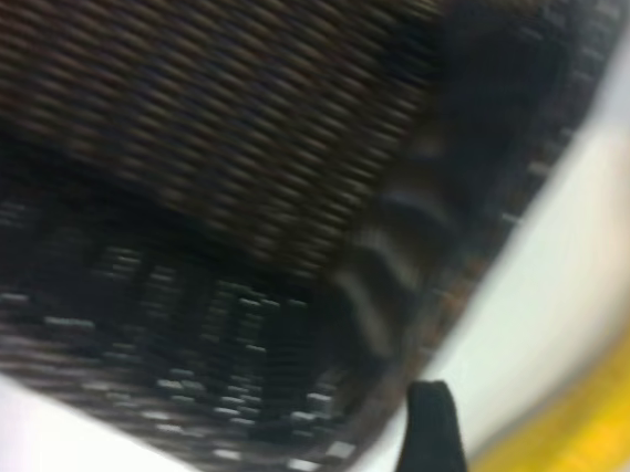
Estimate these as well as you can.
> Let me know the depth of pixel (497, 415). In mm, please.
The camera is 276 millimeters from pixel (497, 415).
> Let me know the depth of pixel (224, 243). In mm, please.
The camera is 257 millimeters from pixel (224, 243).
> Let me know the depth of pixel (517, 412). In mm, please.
The camera is 276 millimeters from pixel (517, 412).
